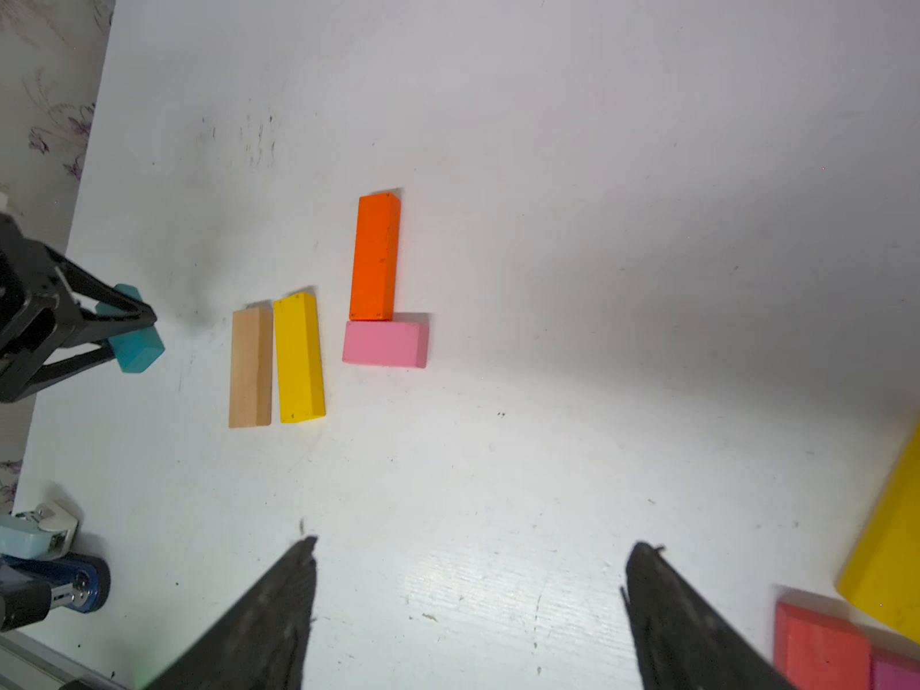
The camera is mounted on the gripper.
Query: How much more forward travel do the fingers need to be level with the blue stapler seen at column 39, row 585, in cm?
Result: Roughly 12.9 cm.
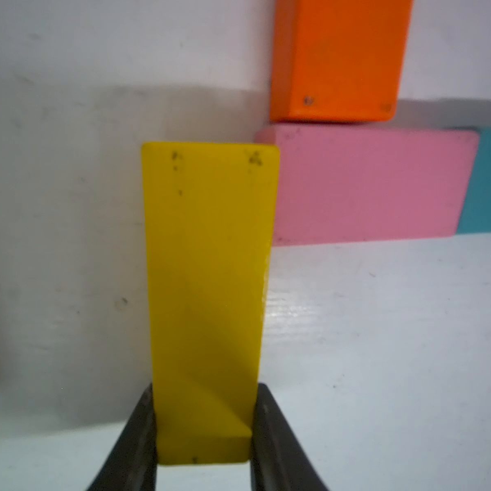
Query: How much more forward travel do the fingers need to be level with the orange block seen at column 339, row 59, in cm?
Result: Roughly 0.8 cm.
